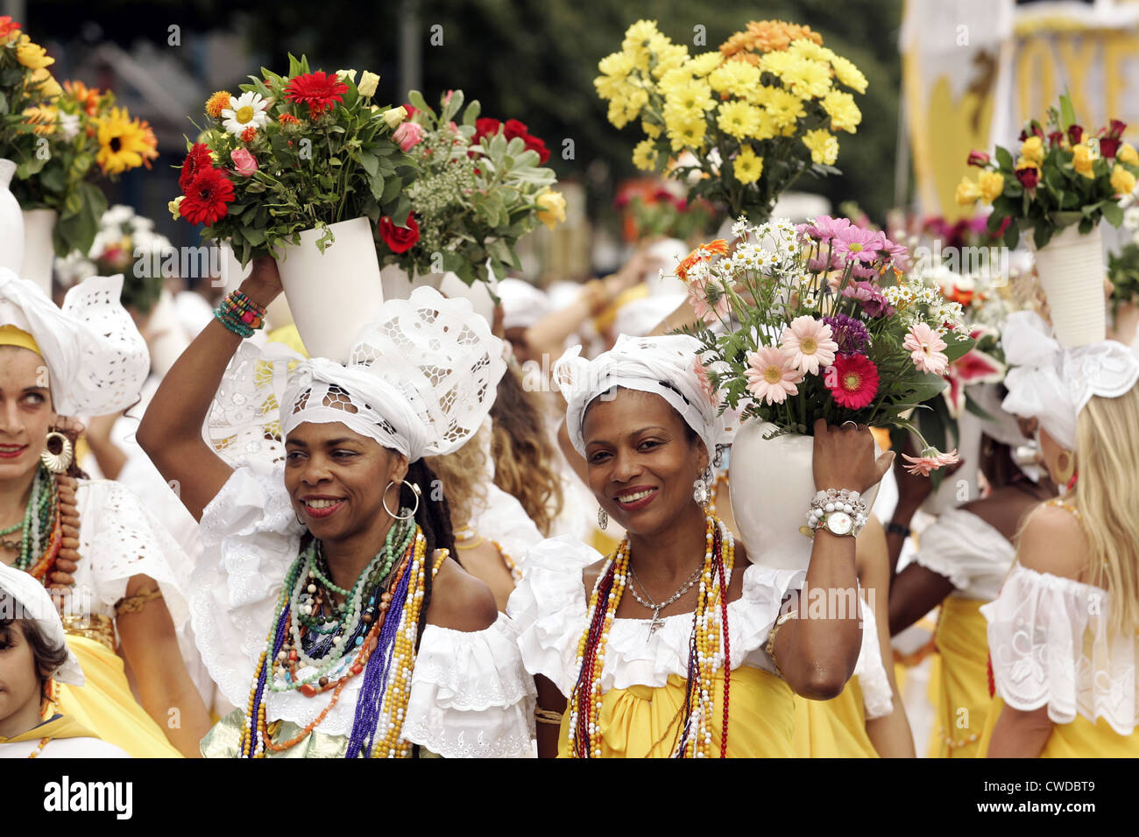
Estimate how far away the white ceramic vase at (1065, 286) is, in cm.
435.2
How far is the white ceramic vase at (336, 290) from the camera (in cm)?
350.8
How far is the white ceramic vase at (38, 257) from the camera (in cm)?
446.9
